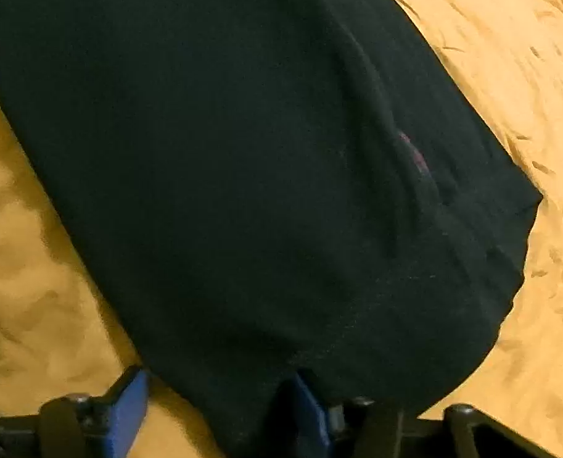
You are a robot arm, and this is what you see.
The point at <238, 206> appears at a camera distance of 16.7cm.
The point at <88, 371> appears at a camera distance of 14.3cm.
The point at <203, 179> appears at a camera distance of 16.3cm.
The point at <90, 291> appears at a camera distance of 14.4cm.
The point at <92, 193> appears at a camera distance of 14.5cm.
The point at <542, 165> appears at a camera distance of 40.7cm.
